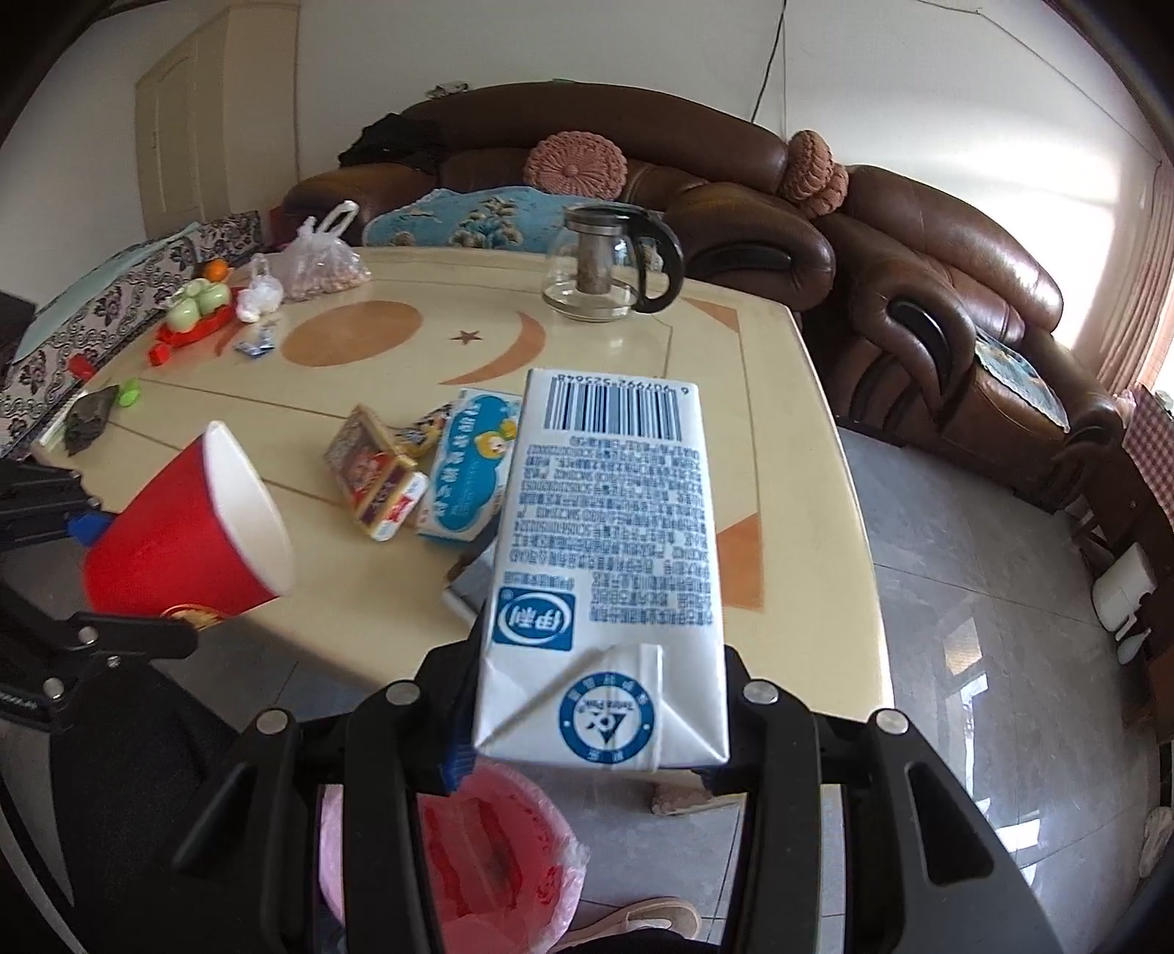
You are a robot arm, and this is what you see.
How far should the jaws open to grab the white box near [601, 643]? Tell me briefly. Maybe 3.8 cm.
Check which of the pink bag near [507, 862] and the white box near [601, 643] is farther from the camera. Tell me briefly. The pink bag, I'd say.
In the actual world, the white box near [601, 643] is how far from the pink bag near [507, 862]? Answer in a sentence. The distance is about 65.6 cm.
